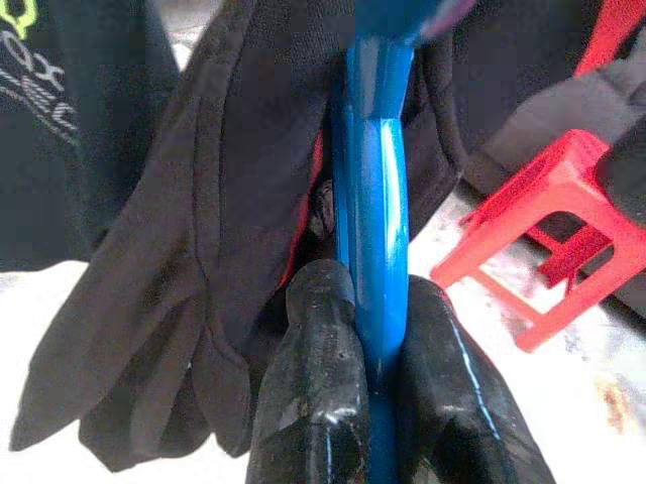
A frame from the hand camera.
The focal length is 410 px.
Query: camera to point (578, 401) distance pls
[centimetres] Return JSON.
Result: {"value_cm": 102.1}
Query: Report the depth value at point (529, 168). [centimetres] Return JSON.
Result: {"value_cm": 105.0}
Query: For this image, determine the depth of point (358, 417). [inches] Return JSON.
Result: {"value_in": 2.2}
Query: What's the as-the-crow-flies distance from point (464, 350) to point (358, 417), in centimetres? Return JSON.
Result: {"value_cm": 2.0}
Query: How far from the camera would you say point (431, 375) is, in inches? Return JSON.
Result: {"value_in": 2.4}
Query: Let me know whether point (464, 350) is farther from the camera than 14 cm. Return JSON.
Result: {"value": false}
